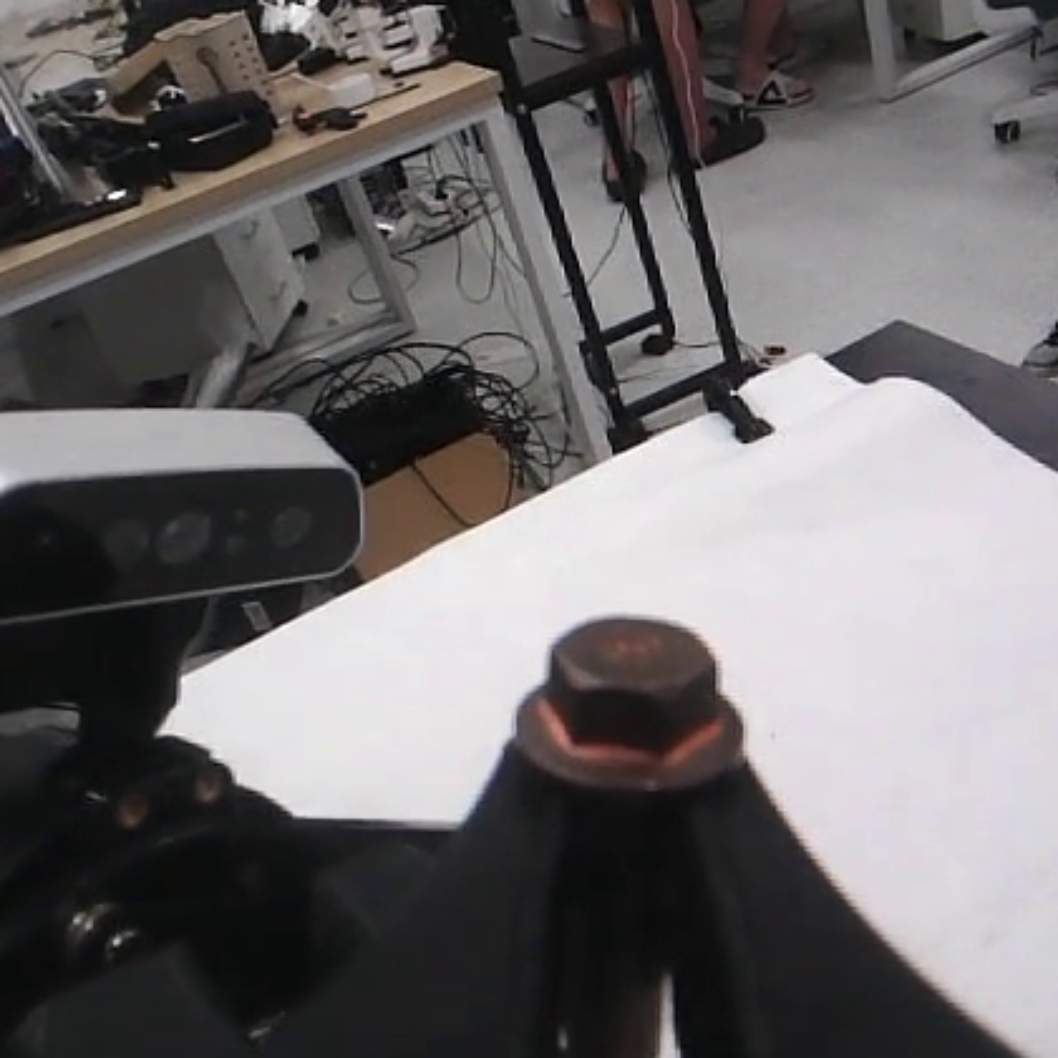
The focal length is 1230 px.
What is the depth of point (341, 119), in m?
1.715
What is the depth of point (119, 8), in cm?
348.4
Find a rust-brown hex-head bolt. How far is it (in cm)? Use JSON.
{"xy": [631, 711], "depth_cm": 10.1}
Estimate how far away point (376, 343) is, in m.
2.928
